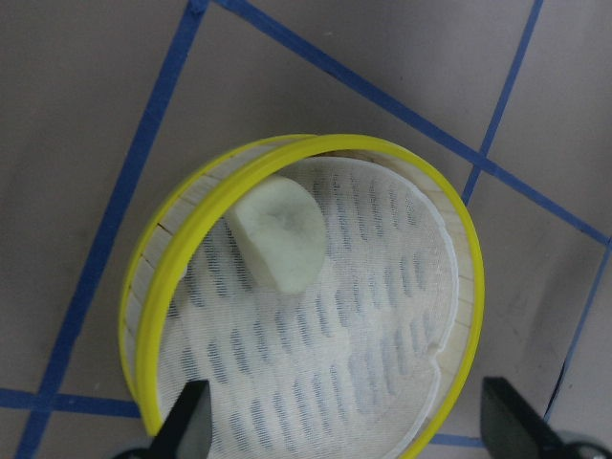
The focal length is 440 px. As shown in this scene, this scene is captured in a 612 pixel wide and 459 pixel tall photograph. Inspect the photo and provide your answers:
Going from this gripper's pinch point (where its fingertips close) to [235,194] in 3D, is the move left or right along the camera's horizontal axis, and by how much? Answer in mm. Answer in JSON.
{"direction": "left", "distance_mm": 46}

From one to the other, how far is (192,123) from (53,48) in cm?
7.3

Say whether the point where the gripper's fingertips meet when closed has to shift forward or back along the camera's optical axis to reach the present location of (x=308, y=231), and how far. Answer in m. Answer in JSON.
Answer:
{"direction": "forward", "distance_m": 0.088}

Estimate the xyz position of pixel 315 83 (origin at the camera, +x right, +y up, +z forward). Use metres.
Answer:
(0.003, 0.091, 0.278)

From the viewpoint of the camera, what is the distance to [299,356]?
285 millimetres

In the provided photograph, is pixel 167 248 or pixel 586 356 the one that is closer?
pixel 167 248

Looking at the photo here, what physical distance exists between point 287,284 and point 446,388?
0.144 meters

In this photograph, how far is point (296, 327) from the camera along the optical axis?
280mm

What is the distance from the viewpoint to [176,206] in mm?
229

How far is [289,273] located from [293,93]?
0.111 m

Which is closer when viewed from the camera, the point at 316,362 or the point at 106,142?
the point at 106,142

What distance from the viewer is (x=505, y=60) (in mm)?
354

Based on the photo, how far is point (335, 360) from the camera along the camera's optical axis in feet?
0.979

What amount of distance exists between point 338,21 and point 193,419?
0.245 metres

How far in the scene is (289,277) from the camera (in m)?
0.248

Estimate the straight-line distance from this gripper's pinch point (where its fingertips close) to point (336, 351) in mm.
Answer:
139

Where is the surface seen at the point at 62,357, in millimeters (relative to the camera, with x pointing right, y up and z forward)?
(-133, -69, 236)

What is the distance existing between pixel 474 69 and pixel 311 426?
11.32 inches

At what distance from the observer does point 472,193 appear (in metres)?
0.363

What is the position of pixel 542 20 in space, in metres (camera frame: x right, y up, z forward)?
(0.193, 0.173, 0.366)

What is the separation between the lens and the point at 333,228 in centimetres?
27.3

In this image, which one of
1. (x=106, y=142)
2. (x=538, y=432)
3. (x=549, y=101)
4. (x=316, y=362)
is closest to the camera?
(x=538, y=432)

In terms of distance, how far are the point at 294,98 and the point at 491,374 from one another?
32.1 centimetres

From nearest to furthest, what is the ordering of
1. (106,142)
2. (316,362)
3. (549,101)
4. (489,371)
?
(106,142), (316,362), (549,101), (489,371)

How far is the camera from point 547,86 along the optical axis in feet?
1.258

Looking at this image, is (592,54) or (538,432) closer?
(538,432)

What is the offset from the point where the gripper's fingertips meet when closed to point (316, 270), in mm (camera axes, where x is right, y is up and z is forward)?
(-8, 34, 98)
